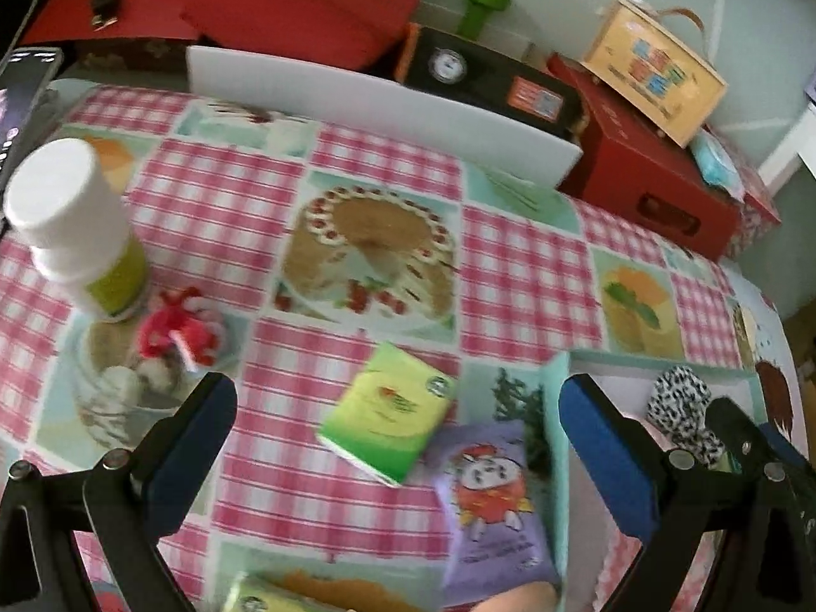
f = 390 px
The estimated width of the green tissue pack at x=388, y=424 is 4.8 centimetres.
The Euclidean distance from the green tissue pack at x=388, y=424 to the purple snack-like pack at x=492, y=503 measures 6.9 centimetres.
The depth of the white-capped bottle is 11.8 centimetres.
